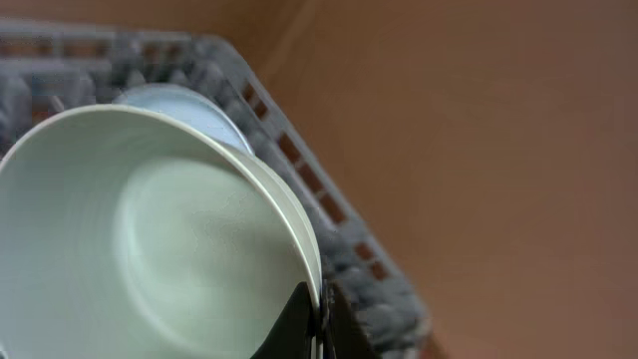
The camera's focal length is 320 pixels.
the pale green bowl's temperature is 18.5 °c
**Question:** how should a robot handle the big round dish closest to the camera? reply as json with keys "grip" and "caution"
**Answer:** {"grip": "pinch the rim gently between the fingers", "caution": "keep it clear of the rack as you move it"}

**Question:** the depth at the point at 245,207? I need it in metres.
**Answer:** 0.130

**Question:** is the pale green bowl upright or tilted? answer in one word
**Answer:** tilted

**Question:** How far does the camera sit from the light blue bowl at 189,105? I need it in metres.
**Answer:** 0.273

**Question:** How much distance lies between the light blue bowl at 189,105 and the point at 285,260, point to point? I need it in metres.
**Answer:** 0.196

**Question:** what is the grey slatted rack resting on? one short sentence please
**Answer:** the grey rack is on a brown surface.

**Question:** How far back from the lens is the pale green bowl at 150,239? I need it in metres.
**Answer:** 0.141

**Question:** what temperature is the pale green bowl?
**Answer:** it's 18.5 °c

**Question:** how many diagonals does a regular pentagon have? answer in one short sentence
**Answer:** a regular pentagon has five diagonals.

